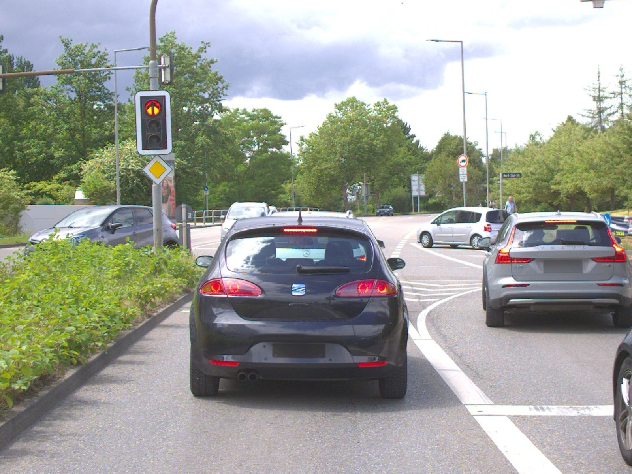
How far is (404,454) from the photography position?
28.2ft

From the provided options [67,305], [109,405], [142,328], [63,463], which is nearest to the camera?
[63,463]

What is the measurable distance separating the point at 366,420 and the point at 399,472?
1932mm

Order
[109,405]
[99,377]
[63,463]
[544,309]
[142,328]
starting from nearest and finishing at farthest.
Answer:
[63,463]
[109,405]
[99,377]
[142,328]
[544,309]

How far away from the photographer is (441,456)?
8.48 meters

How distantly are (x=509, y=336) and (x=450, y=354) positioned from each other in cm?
220

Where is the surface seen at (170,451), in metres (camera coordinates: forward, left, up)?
(8.55, 0.92, -1.34)

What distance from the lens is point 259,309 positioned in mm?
10161

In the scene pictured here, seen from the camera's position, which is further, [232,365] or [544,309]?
[544,309]

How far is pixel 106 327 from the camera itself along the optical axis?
1278cm

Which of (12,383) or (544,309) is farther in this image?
(544,309)

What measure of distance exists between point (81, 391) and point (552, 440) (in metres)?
3.87

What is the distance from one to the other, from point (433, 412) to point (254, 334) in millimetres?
1517

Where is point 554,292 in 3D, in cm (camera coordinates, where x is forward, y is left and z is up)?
(1623, -286, -66)

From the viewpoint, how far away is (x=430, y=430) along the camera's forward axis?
943cm

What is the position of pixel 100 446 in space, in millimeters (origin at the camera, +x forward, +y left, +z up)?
(8695, 1384, -1340)

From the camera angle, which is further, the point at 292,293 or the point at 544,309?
the point at 544,309

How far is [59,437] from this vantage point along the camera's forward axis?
906 cm

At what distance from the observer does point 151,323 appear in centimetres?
1619

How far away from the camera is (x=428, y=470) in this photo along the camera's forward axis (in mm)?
8074

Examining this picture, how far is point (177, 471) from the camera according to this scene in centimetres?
789

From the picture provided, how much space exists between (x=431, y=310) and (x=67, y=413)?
36.3 ft

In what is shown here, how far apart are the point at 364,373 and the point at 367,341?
32cm
